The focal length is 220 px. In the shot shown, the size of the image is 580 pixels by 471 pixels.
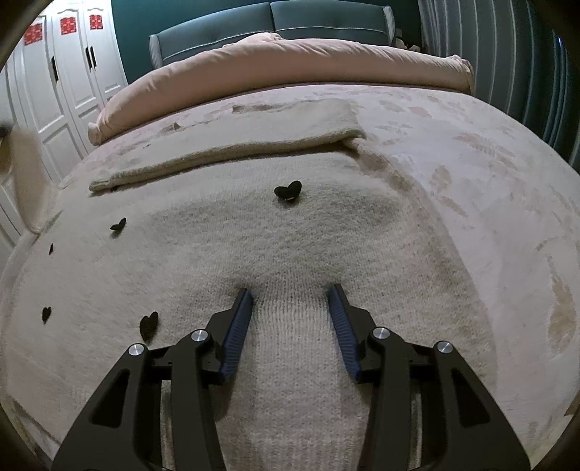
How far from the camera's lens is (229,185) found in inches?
6.70

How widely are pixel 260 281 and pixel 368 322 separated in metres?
0.055

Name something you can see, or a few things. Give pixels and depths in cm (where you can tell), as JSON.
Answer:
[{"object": "sweater", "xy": [290, 236], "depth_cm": 12.4}, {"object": "bed", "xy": [489, 163]}, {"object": "teal headboard", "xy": [272, 25]}]

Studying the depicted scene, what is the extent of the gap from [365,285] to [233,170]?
5.98 inches

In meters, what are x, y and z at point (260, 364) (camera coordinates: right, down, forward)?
(-0.013, 0.054, 0.082)

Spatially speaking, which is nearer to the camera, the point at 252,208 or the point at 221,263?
the point at 221,263

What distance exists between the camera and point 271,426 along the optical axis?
0.210ft

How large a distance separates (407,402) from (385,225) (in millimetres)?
100

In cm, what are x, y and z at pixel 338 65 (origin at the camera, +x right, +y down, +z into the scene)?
(15.9, -56.6, 56.6)

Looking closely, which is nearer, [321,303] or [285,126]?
[321,303]

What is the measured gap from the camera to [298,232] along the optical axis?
0.410 ft

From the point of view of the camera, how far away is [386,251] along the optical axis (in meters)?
0.111

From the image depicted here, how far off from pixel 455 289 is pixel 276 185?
133 mm

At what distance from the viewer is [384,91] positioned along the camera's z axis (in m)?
0.490

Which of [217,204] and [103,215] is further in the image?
[103,215]

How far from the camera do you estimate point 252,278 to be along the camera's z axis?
0.359 ft

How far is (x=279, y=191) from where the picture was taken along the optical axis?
0.146 meters

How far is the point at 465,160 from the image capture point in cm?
20.2
